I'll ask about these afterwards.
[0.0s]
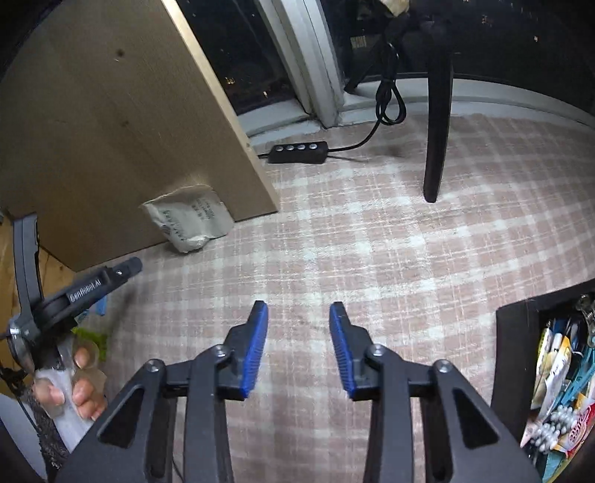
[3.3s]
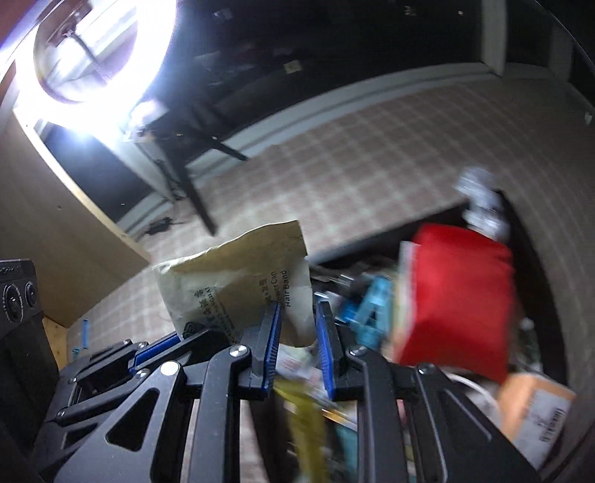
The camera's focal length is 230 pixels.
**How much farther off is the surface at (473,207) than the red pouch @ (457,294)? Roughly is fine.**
43 mm.

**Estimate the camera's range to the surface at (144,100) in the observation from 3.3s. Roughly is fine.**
188 mm.

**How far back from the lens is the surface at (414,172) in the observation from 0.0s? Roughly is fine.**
202 mm.

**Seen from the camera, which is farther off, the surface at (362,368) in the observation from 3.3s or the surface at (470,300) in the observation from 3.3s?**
The surface at (470,300) in the observation from 3.3s.

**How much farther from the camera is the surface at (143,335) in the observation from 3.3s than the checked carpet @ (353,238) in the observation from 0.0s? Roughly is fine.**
96 mm.

